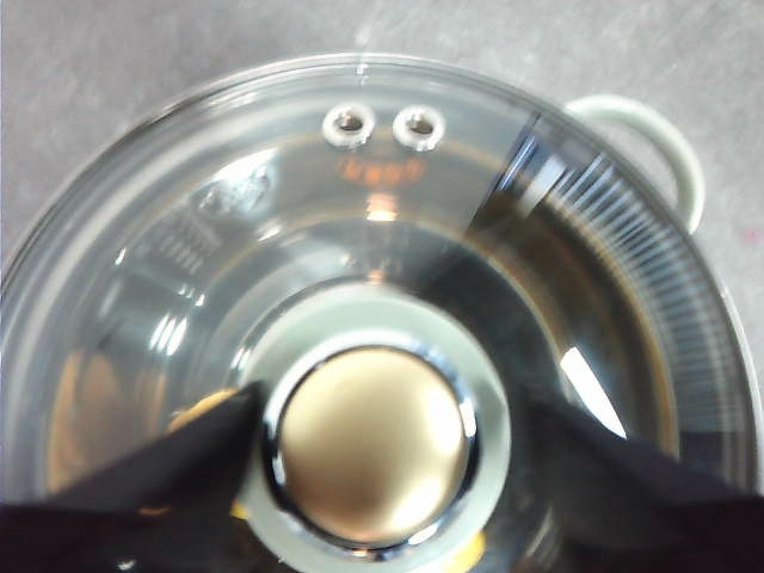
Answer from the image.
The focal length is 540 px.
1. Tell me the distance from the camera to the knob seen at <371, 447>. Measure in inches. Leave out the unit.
4.4
